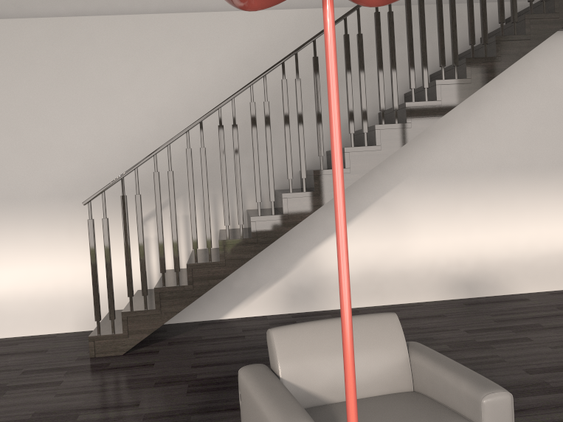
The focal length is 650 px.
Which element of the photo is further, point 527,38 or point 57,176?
point 57,176

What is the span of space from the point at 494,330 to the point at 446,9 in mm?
3217

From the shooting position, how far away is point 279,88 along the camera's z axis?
640 cm

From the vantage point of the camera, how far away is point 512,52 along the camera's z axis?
18.3 ft

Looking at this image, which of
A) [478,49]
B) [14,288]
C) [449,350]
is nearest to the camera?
[449,350]

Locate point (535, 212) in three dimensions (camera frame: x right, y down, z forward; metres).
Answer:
(2.63, 0.01, 6.70)

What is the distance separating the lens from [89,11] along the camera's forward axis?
7.17 metres

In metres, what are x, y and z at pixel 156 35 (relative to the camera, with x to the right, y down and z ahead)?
(-1.20, -1.69, 6.27)

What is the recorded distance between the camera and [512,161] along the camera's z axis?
6.65m

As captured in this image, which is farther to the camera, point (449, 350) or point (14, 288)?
point (14, 288)

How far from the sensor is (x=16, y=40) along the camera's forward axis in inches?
243

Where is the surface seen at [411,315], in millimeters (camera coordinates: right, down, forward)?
(1216, 976, 6120)

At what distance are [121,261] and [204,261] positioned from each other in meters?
1.25

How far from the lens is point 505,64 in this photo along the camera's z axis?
18.3 ft

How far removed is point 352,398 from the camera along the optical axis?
928 millimetres

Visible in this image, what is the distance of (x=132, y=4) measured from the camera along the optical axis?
7.20 metres

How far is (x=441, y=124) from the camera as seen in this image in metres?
6.56

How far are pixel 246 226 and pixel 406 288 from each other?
5.73 feet

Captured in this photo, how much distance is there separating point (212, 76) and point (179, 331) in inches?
96.4

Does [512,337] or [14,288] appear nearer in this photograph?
[512,337]

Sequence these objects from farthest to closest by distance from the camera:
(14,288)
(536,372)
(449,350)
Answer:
(14,288)
(449,350)
(536,372)

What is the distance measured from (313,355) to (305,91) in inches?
153

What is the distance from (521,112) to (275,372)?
4743mm
